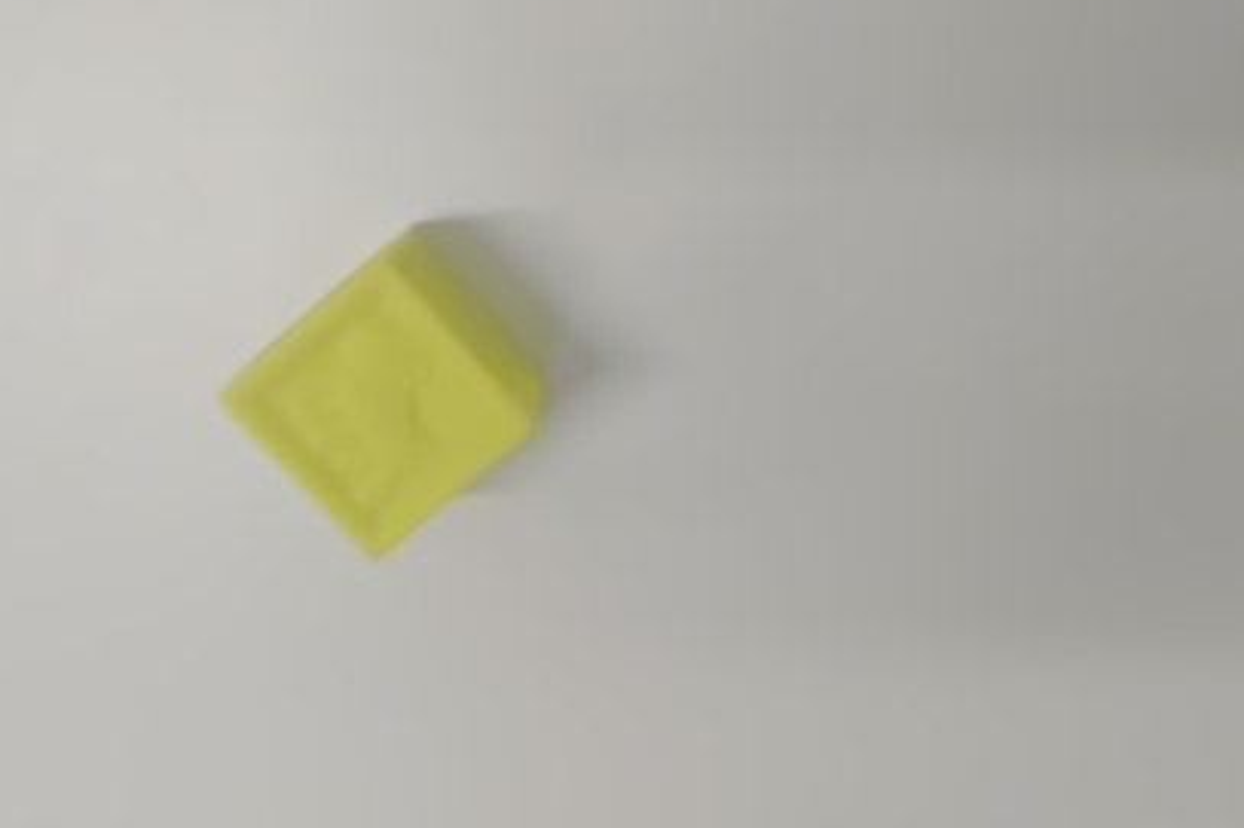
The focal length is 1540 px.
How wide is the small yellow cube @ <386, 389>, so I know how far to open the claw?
The real-world width of the small yellow cube @ <386, 389> is close to 0.063 m.
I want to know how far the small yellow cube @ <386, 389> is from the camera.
The distance between the lens and the small yellow cube @ <386, 389> is 0.369 m.
